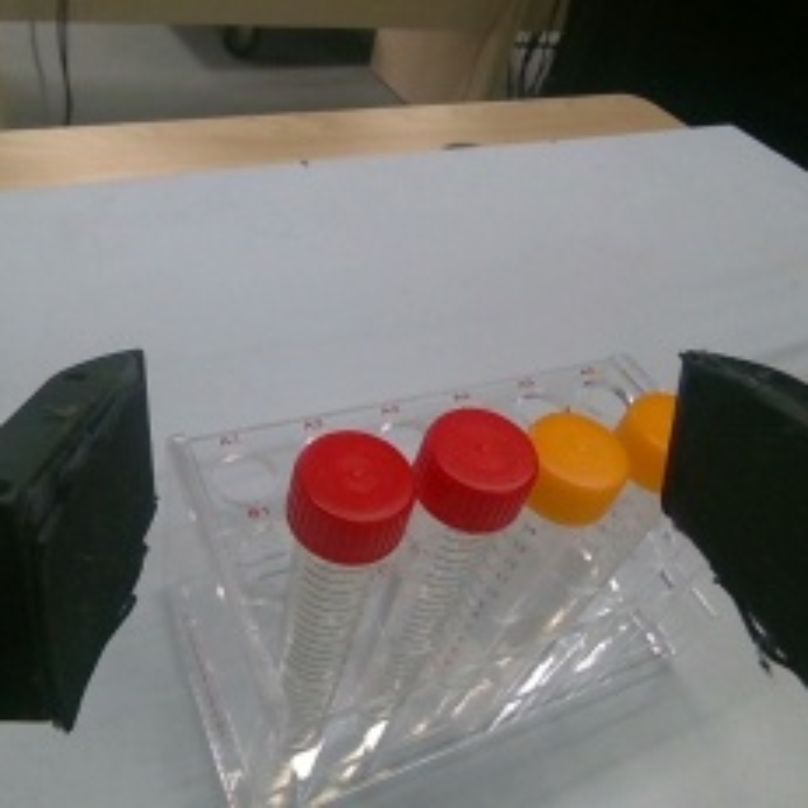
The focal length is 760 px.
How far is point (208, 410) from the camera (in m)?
0.300
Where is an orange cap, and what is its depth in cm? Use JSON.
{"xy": [582, 452], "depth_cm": 14.6}
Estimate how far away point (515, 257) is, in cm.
42.2
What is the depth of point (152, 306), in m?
0.341
